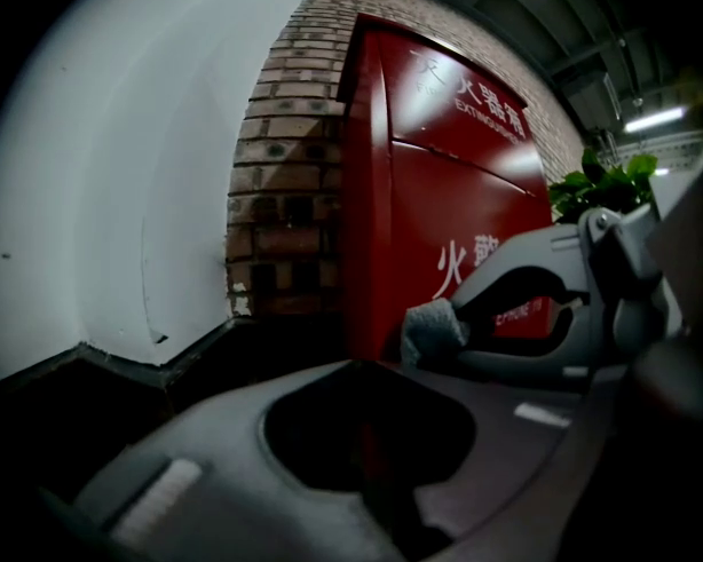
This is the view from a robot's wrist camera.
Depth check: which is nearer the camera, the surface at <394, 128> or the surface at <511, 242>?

The surface at <511, 242>.

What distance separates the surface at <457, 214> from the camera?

131 mm.

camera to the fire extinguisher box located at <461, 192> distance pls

131 mm.

